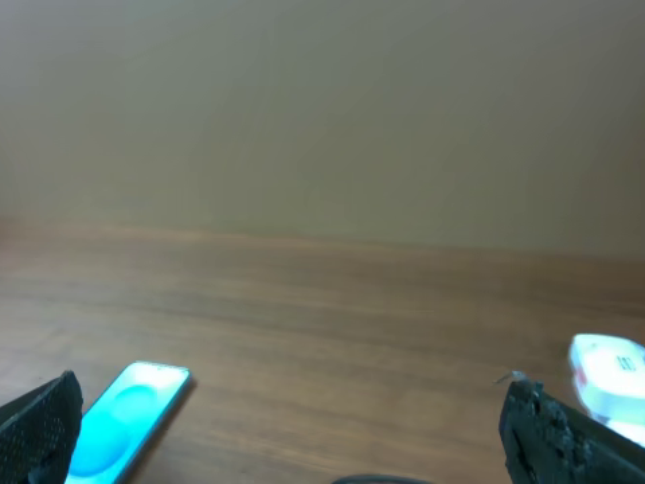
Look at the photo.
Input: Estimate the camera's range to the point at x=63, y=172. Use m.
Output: 0.743 m
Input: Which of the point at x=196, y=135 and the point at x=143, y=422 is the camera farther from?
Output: the point at x=196, y=135
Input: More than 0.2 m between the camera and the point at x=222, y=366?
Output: yes
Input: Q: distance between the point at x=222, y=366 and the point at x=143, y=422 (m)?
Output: 0.093 m
